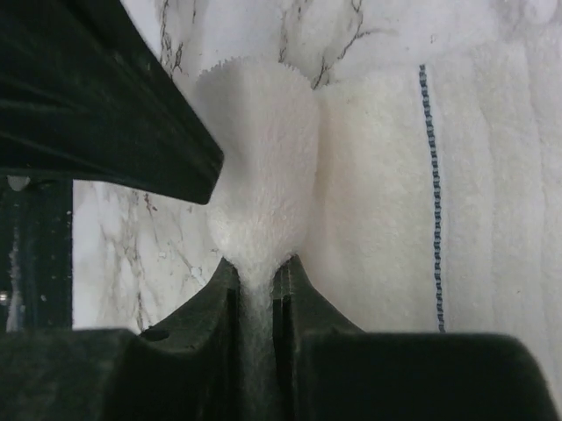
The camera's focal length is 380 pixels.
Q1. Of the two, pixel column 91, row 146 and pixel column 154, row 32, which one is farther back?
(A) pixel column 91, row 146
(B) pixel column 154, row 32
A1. (B)

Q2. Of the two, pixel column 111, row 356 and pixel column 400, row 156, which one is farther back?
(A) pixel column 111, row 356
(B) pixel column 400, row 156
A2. (B)

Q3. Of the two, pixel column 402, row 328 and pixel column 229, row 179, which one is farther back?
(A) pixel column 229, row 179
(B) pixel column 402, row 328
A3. (B)

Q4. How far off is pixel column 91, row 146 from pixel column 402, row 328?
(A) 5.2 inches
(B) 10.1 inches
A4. (A)

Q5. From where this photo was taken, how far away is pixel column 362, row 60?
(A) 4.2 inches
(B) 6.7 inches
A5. (B)

